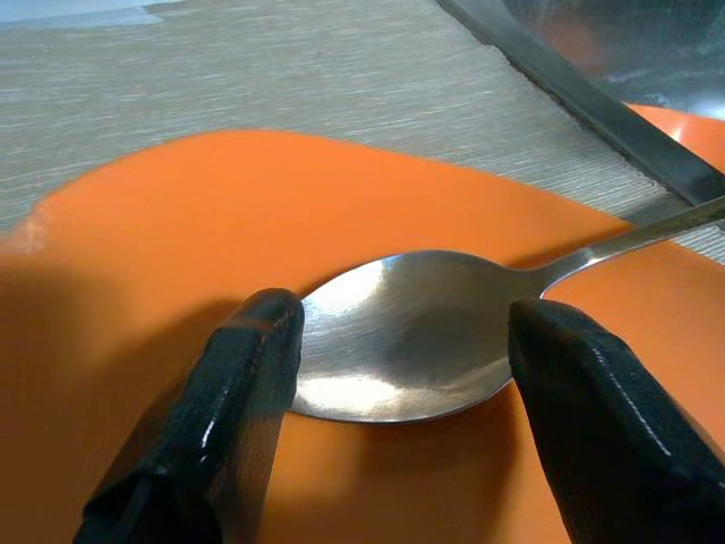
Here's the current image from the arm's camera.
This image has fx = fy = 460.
[INFO] the silver metal spoon at column 408, row 333 z distance from camera: 5 inches
[INFO] point column 566, row 292 distance from the silver metal spoon at column 408, row 333: 2 inches
[INFO] depth to point column 457, row 334: 4 inches
